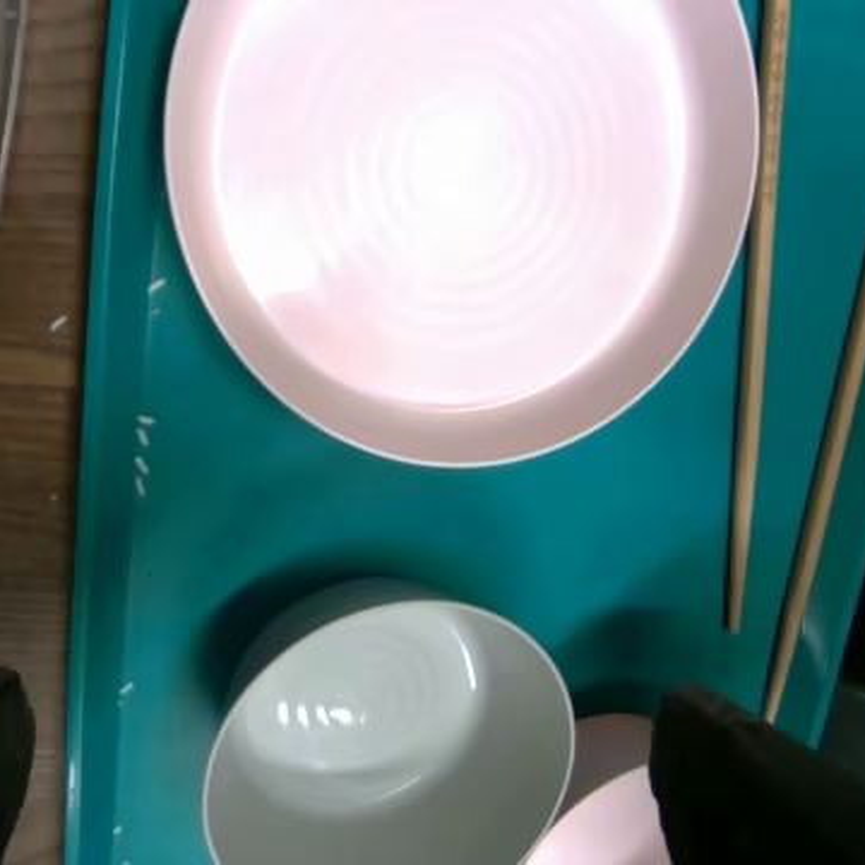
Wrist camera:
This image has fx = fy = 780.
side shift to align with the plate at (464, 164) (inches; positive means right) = +1.5
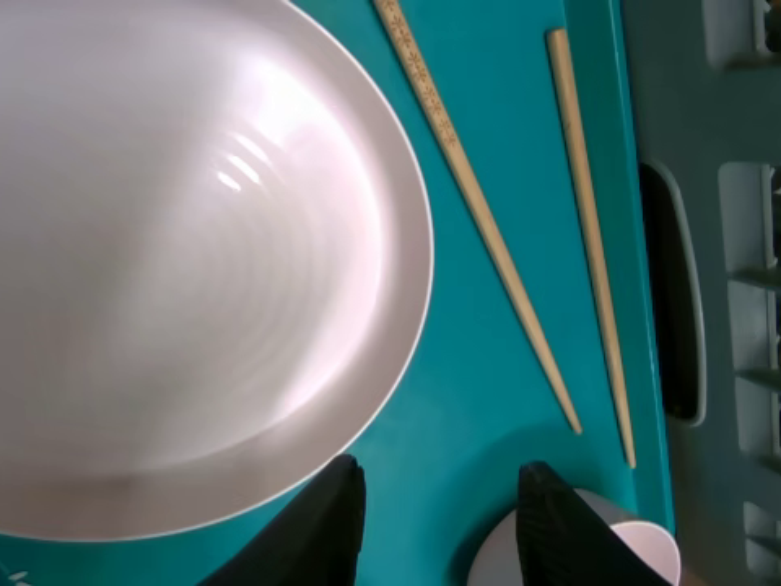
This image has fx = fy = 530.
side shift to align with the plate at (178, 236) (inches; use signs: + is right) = -3.5
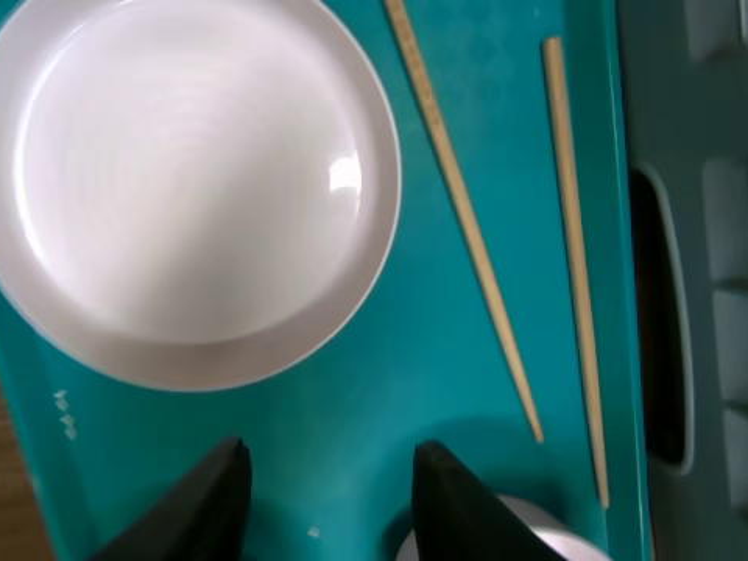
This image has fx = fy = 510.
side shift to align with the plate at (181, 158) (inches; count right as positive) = -2.7
